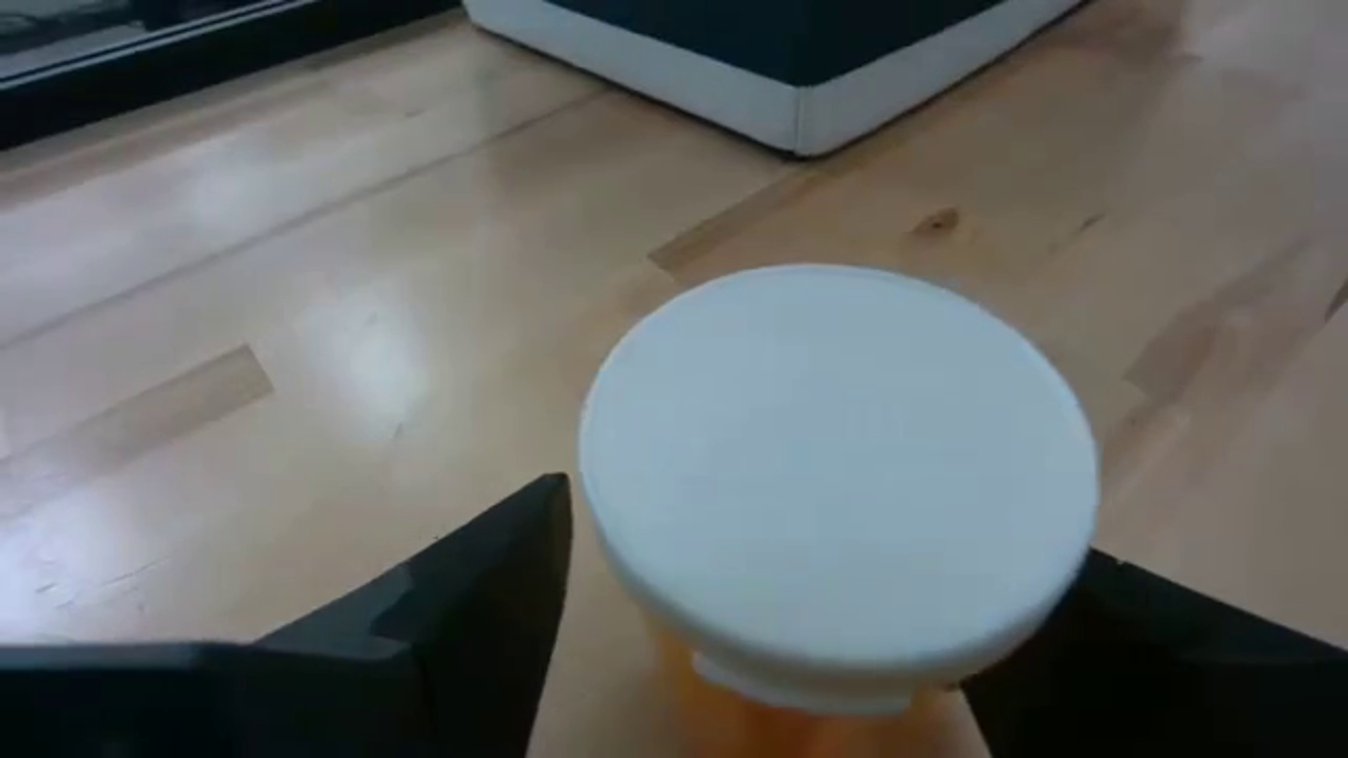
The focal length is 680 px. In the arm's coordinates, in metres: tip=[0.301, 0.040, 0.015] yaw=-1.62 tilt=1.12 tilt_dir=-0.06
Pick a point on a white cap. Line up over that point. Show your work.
White cap: at (837, 464)
Going straight down, the gripper lands at: (742, 505)
Offset right in the image ~ 0.005 m
Offset up in the image ~ -0.021 m (measured parallel to the ground, though from here the point appears above the landing spot)
Image right, in the arm's axes = (cos(yaw), sin(yaw)) = (cos(-1.62), sin(-1.62)) = (-0.049, -0.999)
Image up, in the arm's axes = (-sin(yaw), cos(yaw)) = (0.999, -0.049)
Move = offset right * image right + offset up * image up = 0.005 * (-0.049, -0.999) + (-0.021) * (0.999, -0.049) = (-0.021, -0.004) m
New position = tip + move = (0.301, 0.040) + (-0.021, -0.004) = (0.280, 0.036) m
Length of the move = sqrt((-0.021)**2 + (-0.004)**2) = 0.021 m
Lined up before moving (within 0.02 m)? 0.021 >= 0.02, so no
